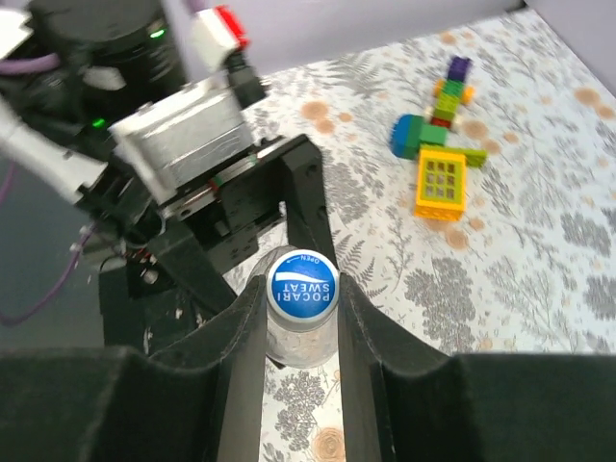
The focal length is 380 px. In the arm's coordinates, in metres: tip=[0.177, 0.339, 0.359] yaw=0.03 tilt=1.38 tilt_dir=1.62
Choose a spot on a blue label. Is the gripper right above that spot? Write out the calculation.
Blue label: pixel (302, 283)
Spot straight below the gripper: (304, 283)
Offset right in the image: about 0.000 m
Offset up in the image: about -0.004 m
Image right, in the arm's axes = (cos(yaw), sin(yaw)) = (cos(0.03), sin(0.03)) = (1.000, 0.030)
Image up, in the arm's axes = (-sin(yaw), cos(yaw)) = (-0.030, 1.000)
Move = offset right * image right + offset up * image up = 0.000 * (1.000, 0.030) + (-0.004) * (-0.030, 1.000) = (0.000, -0.004) m
Target = tip + move = (0.177, 0.339) + (0.000, -0.004) = (0.177, 0.335) m
Distance to move = sqrt(0.000^2 + (-0.004)^2) = 0.004 m
Lined up (within 0.02 m)? 0.004 < 0.02, so yes
